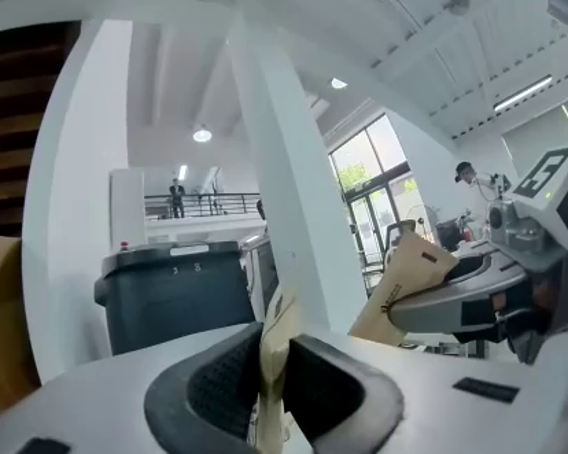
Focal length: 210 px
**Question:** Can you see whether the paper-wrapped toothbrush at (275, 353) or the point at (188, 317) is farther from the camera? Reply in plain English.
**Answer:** The point at (188, 317) is the farther one.

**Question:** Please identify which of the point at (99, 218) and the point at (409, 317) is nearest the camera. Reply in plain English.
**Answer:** The point at (409, 317) is nearer the lens.

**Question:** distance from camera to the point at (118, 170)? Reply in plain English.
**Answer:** 141.1 centimetres or so.

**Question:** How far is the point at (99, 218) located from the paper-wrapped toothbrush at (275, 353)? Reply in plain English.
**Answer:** My estimate is 145.7 centimetres.

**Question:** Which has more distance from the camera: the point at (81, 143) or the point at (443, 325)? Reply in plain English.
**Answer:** Looks like the point at (81, 143).

